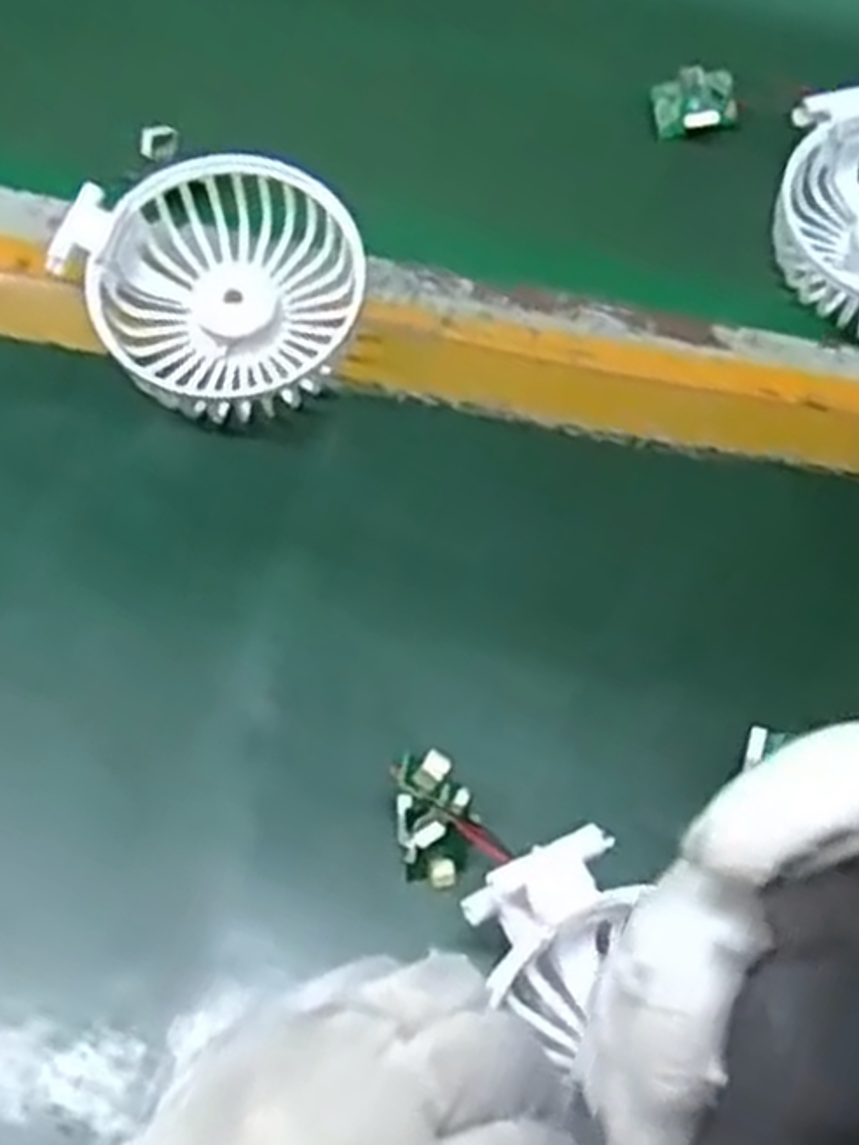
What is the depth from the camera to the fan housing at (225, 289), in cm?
47.1
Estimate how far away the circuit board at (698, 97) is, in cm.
53.2
